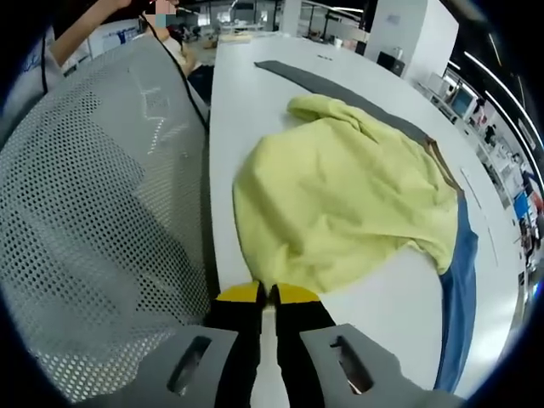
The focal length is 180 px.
- Tell me the distance between the camera and the yellow-green garment at pixel (340, 195). Tell me briefly.
- Maybe 16.0 centimetres.
- Depth of the point at (264, 130) from the viewer? Tell me briefly.
- Maybe 21.2 centimetres.
- Report the depth value at the point at (218, 161). Answer in a sentence.
- I'd estimate 18.0 centimetres.
- How far is the yellow-green garment at pixel (340, 195) to the point at (348, 296)? Tell me briefly.
- 9.1 centimetres
- Tell me the distance between the camera and the point at (384, 146). Answer in a sentence.
- The depth is 21.4 centimetres.
- How far is the point at (227, 193) from where the picture was taken? Answer in a sentence.
- That's 16.1 centimetres.
- How far into the scene is the point at (212, 150), counting from the camera? Answer in a sentence.
- It's roughly 18.8 centimetres from the lens.
- What distance is the point at (348, 296) from the camera at? Tell me briefly.
- 11.9 centimetres, roughly.
